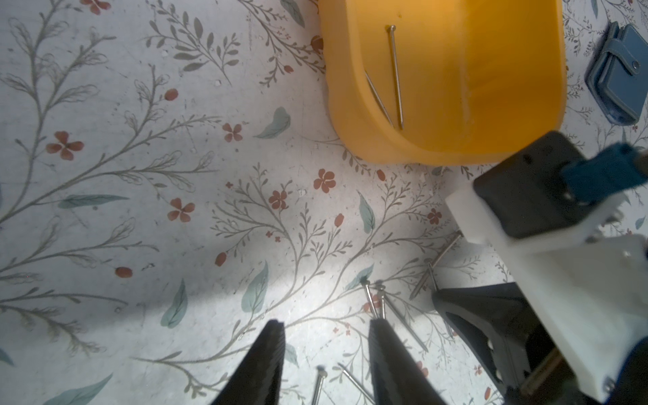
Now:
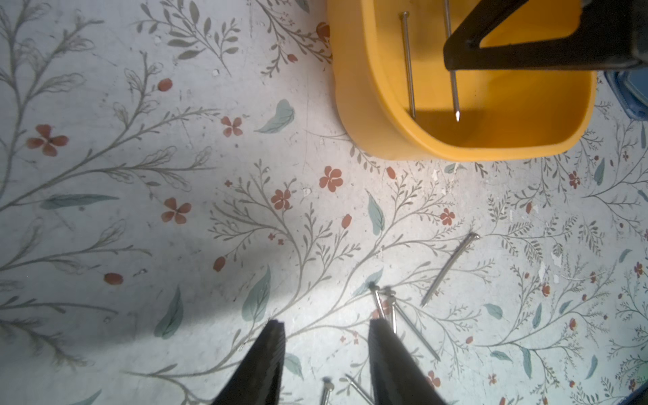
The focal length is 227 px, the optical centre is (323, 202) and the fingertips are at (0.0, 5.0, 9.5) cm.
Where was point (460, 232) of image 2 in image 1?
[446, 230]
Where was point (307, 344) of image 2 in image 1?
[302, 335]
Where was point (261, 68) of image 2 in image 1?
[259, 78]
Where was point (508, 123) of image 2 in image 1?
[490, 129]
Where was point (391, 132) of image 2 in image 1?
[380, 137]
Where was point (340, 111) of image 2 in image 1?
[333, 118]
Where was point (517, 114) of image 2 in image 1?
[498, 121]
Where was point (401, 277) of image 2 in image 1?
[390, 272]
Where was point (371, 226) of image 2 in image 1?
[362, 224]
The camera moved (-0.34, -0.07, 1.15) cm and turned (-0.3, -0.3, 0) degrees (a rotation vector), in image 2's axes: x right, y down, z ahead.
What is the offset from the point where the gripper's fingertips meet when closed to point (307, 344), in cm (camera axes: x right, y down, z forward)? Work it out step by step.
Same point in image 1: (302, 335)
Lens distortion: small
Corrected for the turn = (302, 335) rotated by (0.3, 0.3, 0) degrees = (303, 333)
Disparity in y = 333 - 344 = -11 px
Pixels from centre = 333 - 202 = 131 px
Depth = (focal length * move down - pixels from centre * move ahead) / disparity = (227 * (-0.07) - 131 * 1.15) / (-11) = (-15.89 - 150.65) / (-11) = -166.54 / (-11) = 15.1 cm
Right of the camera ~ -1.1 cm
Down from the camera ~ 8.8 cm
From the fingertips = (right, down, depth) - fingertips = (-1.1, 8.8, 15.1) - (0.0, 5.0, 9.5) = (-1.1, 3.8, 5.6) cm
Between the fingers? no
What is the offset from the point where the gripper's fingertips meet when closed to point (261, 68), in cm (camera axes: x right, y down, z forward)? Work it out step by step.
Same point in image 1: (259, 78)
Lens distortion: small
Corrected for the turn = (259, 78) rotated by (0.3, 0.3, 0) degrees = (260, 77)
Disparity in y = 77 - 68 = 9 px, too small to triangulate
Depth ~ 14.0 cm
Right of the camera ~ -3.9 cm
Down from the camera ~ -7.8 cm
From the fingertips = (right, down, depth) - fingertips = (-3.9, -7.8, 14.0) - (0.0, 5.0, 9.5) = (-3.9, -12.8, 4.5) cm
Between the fingers? no
